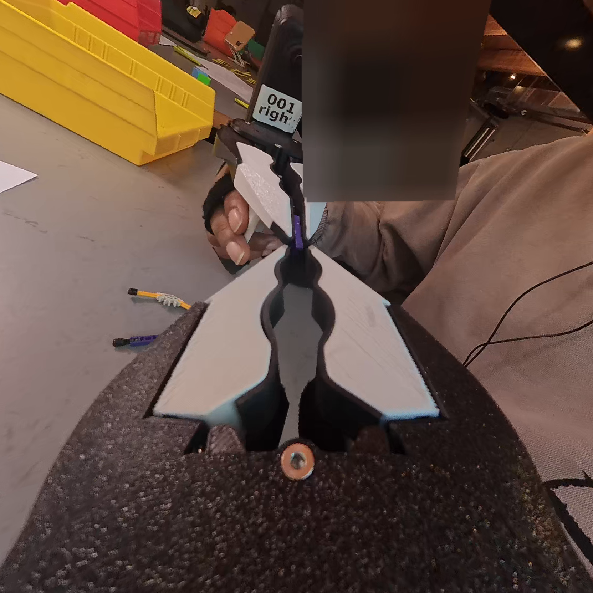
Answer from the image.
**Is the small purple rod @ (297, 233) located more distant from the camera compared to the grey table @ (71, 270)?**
no

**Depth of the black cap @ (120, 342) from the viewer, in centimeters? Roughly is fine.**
20 cm

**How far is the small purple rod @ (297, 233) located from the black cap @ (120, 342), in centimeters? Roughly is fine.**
15 cm

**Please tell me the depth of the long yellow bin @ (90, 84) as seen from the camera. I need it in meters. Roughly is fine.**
0.32 m

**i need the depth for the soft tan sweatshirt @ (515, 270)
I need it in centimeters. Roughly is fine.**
25 cm

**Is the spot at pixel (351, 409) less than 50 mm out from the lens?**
no

